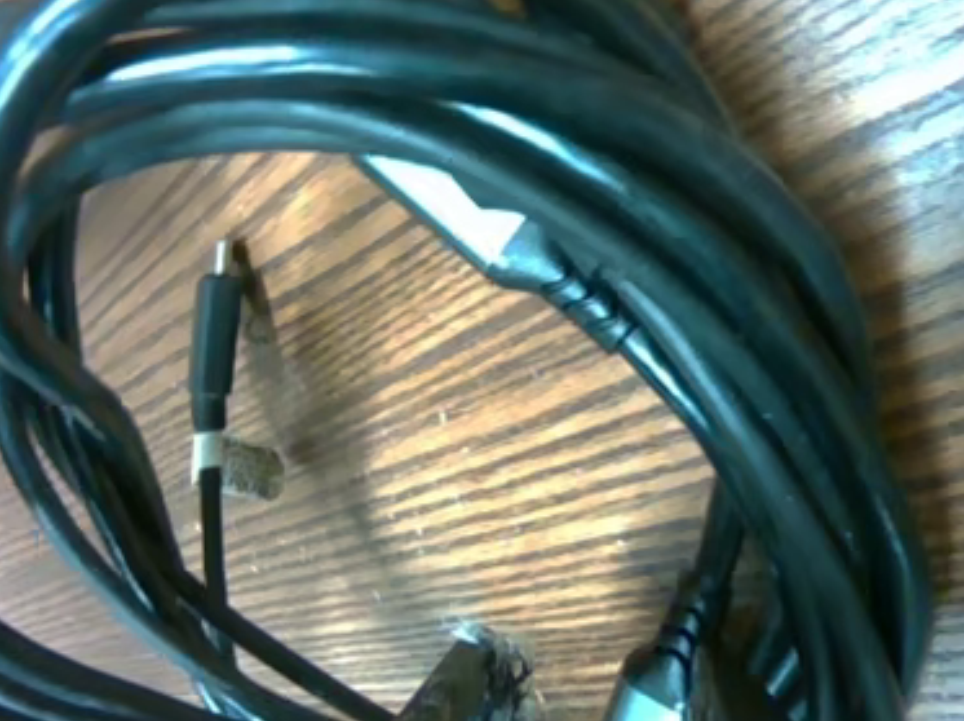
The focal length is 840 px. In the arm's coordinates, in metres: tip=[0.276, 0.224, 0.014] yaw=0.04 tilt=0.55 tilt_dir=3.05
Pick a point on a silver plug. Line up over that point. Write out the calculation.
Silver plug: pixel (631, 701)
Where the gripper would land: (641, 641)
Offset right in the image ≈ 0.000 m
Offset up in the image ≈ -0.008 m
Image right, in the arm's axes = (cos(yaw), sin(yaw)) = (cos(0.04), sin(0.04)) = (0.999, 0.040)
Image up, in the arm's axes = (-sin(yaw), cos(yaw)) = (-0.040, 0.999)
Move = offset right * image right + offset up * image up = 0.000 * (0.999, 0.040) + (-0.008) * (-0.040, 0.999) = (0.000, -0.008) m
Target = tip + move = (0.276, 0.224) + (0.000, -0.008) = (0.276, 0.216) m
Length of the move = sqrt(0.000^2 + (-0.008)^2) = 0.008 m
Already lined up (within 0.02 m)? 0.008 < 0.02, so yes
